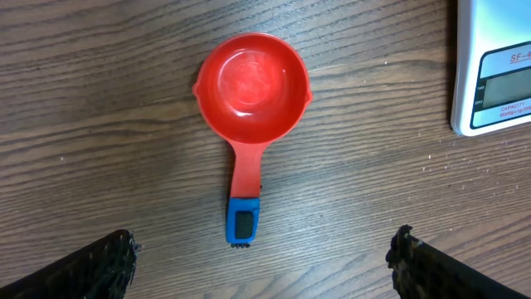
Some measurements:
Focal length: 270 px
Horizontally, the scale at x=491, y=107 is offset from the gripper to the right.
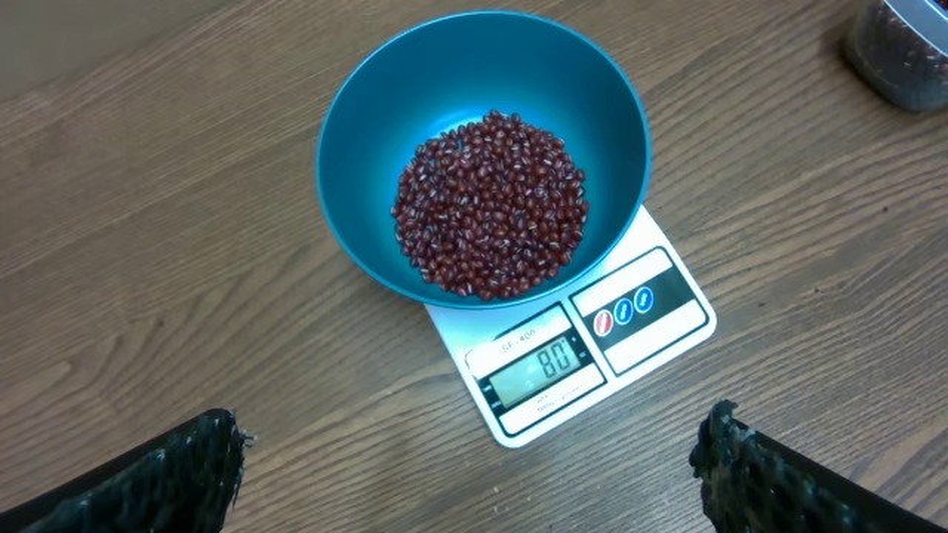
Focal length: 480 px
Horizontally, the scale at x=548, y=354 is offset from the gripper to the right.
